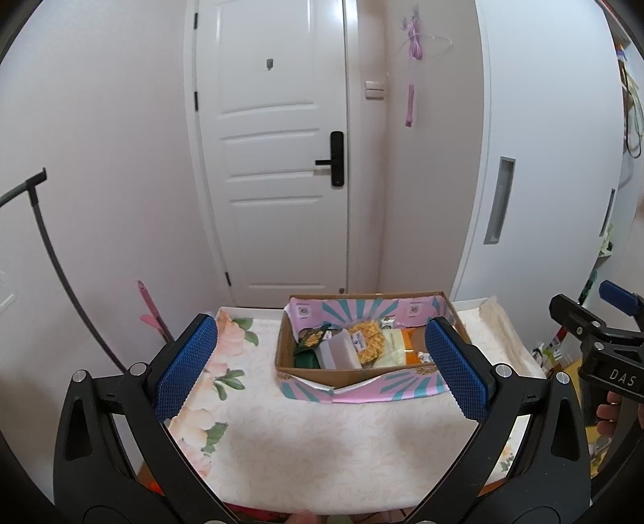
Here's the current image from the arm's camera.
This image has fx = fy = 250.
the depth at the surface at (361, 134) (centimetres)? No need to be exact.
108
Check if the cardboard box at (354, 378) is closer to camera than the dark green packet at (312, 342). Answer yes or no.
yes
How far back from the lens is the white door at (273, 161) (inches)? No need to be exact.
46
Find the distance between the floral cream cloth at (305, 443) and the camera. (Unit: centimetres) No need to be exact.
29
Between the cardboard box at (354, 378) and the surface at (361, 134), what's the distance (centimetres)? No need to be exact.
106
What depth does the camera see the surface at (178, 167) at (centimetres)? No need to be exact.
102
